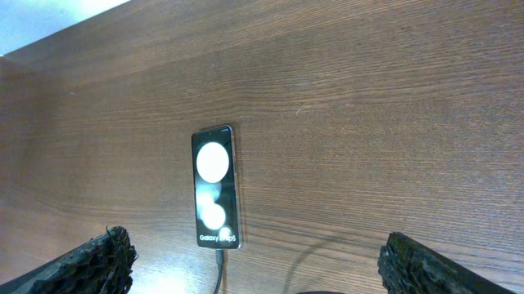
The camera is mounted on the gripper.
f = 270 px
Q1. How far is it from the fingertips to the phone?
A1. 276 mm

